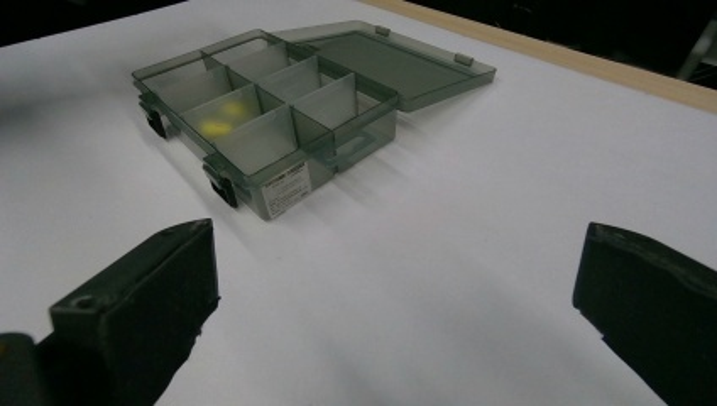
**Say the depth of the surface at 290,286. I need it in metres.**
0.209 meters

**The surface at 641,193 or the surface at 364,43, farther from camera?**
The surface at 364,43

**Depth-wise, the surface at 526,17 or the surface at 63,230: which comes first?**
The surface at 63,230

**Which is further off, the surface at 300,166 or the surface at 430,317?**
The surface at 300,166

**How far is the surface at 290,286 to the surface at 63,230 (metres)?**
0.170 meters

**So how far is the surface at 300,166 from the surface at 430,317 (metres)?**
0.118 meters

